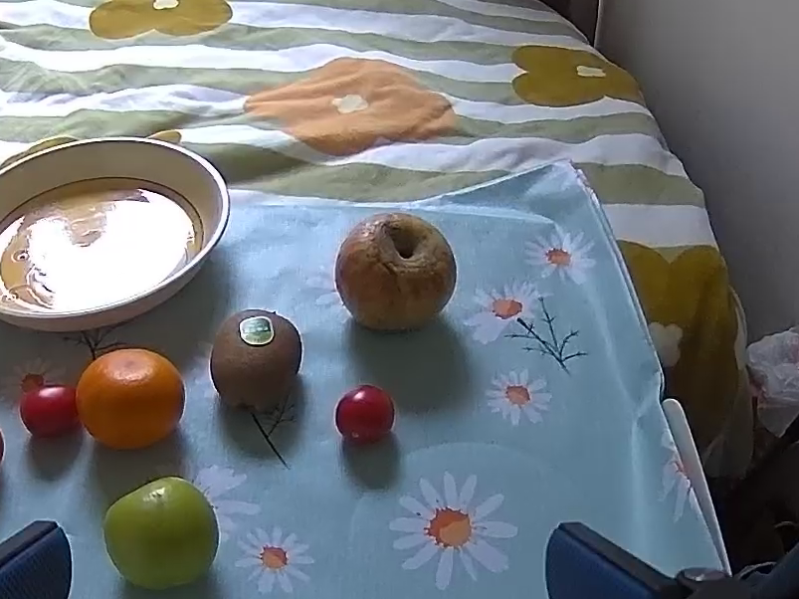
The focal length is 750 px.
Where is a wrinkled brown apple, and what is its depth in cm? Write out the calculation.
Position in the image: (396, 260)
Opposite edges: (334, 272), (456, 272)
Size in the image = 456 - 334 = 122 px
Actual size ~ 7.1 cm
Distance = focal length * actual size / size in the image = 750 * 7.1 / 122 = 43.6 cm
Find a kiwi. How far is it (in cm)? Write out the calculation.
Position in the image: (258, 345)
Opposite edges: (247, 406), (263, 310)
Size in the image = sqrt((263 - 247)**2 + (406 - 310)**2) = 97 px
Actual size ~ 5.5 cm
Distance = focal length * actual size / size in the image = 750 * 5.5 / 97 = 42.5 cm
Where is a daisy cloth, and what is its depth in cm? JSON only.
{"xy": [374, 583], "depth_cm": 34.4}
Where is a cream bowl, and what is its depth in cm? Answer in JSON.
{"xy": [136, 161], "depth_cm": 54.3}
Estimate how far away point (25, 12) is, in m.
1.188
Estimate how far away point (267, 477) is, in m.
0.386
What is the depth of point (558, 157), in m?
0.876
